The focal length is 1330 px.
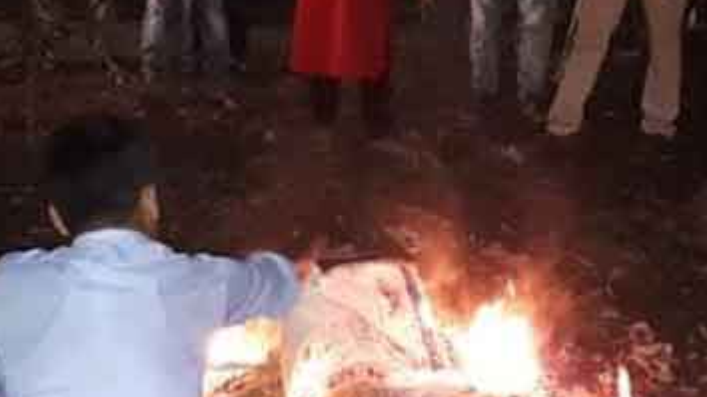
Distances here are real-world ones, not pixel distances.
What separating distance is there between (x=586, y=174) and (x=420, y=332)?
7.27 ft

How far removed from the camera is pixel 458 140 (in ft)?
21.1

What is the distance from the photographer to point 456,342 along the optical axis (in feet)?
13.3

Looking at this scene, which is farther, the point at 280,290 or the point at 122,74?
the point at 122,74

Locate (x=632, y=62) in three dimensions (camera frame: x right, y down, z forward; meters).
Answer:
(1.71, -0.83, 8.15)

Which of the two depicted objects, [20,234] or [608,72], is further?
[608,72]

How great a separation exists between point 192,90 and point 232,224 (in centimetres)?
189

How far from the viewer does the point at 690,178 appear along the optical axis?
6.06 metres

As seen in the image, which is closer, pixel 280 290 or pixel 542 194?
pixel 280 290

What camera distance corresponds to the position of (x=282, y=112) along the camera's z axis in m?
6.85

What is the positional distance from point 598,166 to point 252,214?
1.70 m

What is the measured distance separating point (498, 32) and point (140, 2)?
4.29 meters

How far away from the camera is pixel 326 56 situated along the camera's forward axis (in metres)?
6.25

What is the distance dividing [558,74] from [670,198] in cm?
214

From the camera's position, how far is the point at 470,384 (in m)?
3.87

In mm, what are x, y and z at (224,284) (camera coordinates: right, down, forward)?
(-256, 170, 2661)

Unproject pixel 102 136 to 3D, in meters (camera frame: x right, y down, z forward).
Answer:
(-0.48, -0.12, 2.55)

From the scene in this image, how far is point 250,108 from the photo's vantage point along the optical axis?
6.89 meters

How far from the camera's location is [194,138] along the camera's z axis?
20.9 feet

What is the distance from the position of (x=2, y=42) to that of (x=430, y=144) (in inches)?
126

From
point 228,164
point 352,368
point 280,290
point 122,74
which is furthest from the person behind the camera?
point 122,74

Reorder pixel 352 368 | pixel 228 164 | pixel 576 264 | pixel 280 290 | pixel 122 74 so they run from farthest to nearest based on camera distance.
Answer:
pixel 122 74
pixel 228 164
pixel 576 264
pixel 352 368
pixel 280 290

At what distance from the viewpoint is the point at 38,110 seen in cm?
676
